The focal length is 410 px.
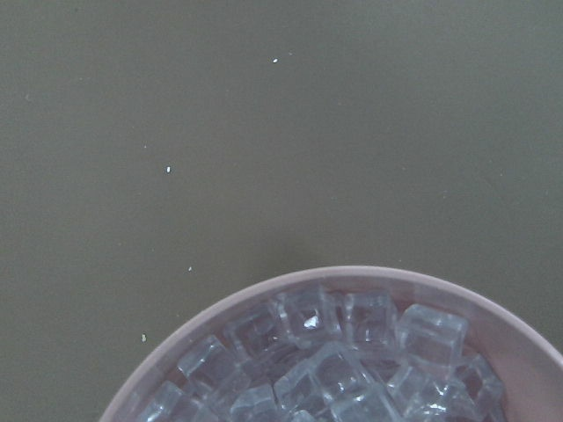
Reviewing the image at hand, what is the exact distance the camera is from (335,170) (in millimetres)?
246

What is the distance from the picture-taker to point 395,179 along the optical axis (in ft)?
0.809

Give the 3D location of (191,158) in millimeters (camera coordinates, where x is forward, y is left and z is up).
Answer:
(245, 54, 33)

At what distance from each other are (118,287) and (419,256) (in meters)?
0.176

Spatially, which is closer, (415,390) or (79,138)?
(415,390)

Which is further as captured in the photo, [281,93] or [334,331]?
[281,93]

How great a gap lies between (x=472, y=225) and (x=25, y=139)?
0.272 meters

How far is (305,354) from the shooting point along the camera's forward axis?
0.586 ft

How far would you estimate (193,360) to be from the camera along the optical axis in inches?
6.54

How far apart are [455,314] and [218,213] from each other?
0.138 metres

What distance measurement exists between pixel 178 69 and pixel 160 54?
0.015 metres

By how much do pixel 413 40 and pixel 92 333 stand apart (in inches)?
10.25

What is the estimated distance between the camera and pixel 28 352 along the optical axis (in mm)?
229

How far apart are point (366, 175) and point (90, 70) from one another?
0.180 m

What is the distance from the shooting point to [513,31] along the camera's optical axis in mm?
260

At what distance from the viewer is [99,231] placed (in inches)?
9.37

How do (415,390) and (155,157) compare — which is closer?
(415,390)

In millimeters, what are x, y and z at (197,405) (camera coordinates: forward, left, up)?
(167, 35, -79)

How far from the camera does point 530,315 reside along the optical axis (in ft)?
0.785

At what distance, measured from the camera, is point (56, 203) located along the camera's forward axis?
0.239m

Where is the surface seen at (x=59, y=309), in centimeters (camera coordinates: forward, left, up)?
(23.2, 12.6, -5.4)

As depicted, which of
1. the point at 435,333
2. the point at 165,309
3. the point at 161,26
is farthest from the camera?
the point at 161,26

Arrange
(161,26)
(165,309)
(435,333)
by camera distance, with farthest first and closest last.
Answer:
(161,26)
(165,309)
(435,333)
